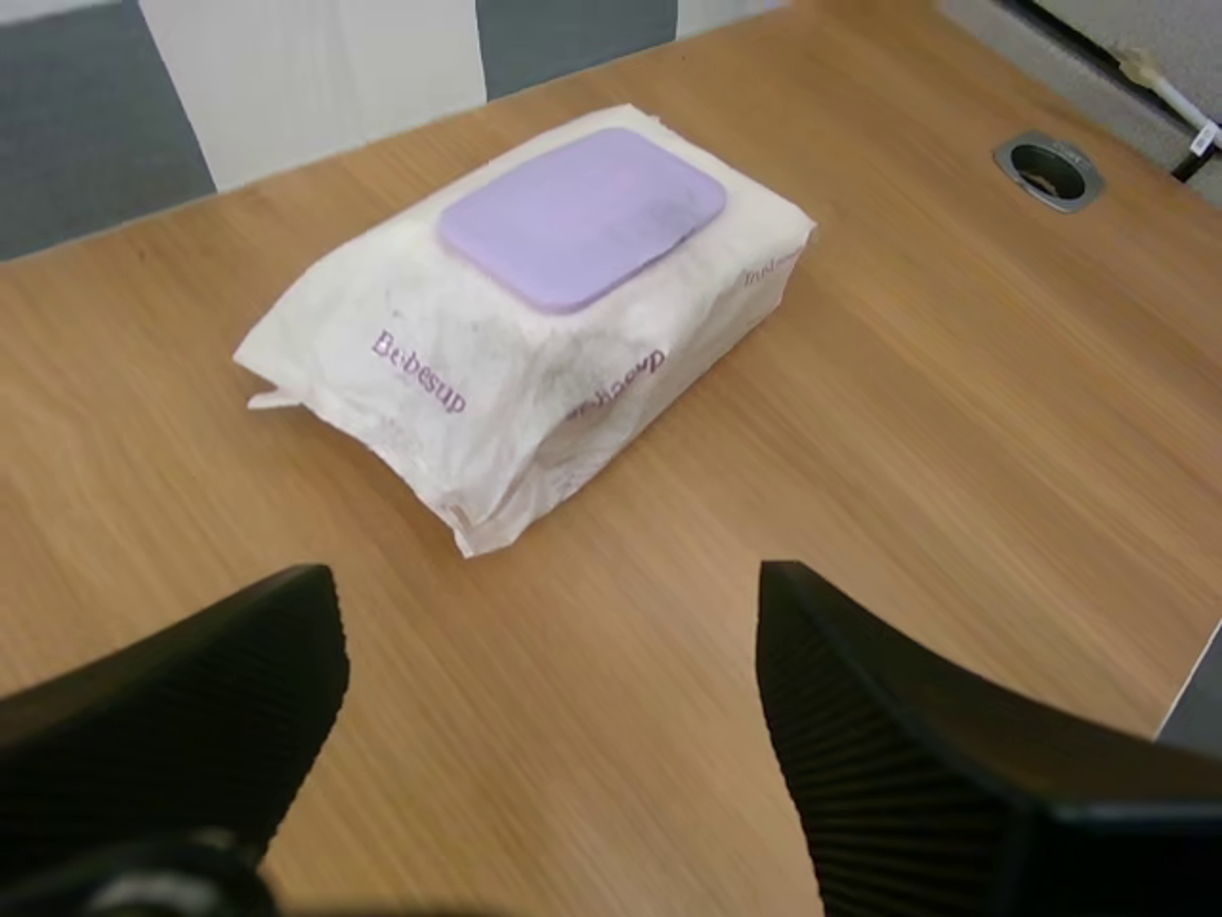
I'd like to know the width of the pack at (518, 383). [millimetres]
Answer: approximately 122 mm
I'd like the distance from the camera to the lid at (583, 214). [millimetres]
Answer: approximately 277 mm
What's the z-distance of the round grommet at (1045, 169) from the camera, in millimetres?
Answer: approximately 507 mm
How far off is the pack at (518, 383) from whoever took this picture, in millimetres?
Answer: approximately 250 mm
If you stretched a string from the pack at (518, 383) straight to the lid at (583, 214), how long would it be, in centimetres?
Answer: approximately 7.4 cm
